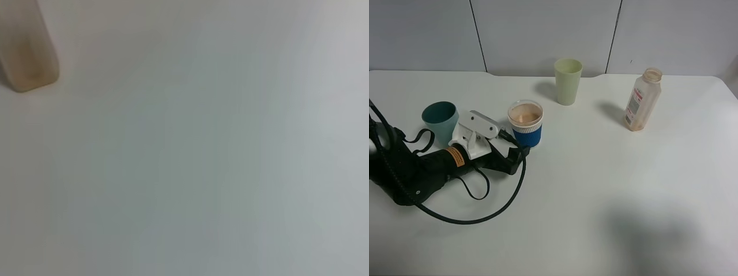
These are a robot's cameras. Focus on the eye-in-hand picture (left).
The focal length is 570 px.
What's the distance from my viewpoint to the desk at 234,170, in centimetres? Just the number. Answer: 40.9
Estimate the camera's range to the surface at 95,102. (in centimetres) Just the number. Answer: 45.5
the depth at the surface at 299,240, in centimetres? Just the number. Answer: 37.0
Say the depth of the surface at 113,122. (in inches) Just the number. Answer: 17.4
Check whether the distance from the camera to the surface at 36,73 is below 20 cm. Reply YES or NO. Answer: NO
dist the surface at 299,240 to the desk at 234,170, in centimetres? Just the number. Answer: 7.1
